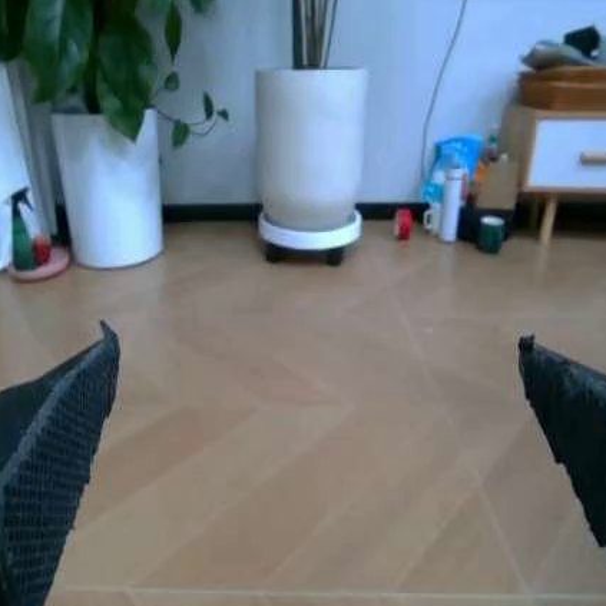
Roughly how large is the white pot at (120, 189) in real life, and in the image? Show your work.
True size ≈ 33.8 cm
Edge pixels: (63, 192), (159, 187)
Size in pixels = √((159 − 63)² + (192 − 187)²) = 96 px
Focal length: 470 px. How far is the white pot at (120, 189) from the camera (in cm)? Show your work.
Distance from the camera = focal length × true size / size in pixels = 470 × 33.8 / 96 = 165.5 cm
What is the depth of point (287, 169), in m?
1.590
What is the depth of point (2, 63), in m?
1.549
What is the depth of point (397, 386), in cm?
111.5
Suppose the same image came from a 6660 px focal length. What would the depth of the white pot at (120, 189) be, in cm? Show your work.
Distance from the camera = focal length × true size / size in pixels = 6660 × 33.8 / 96 = 2344.9 cm
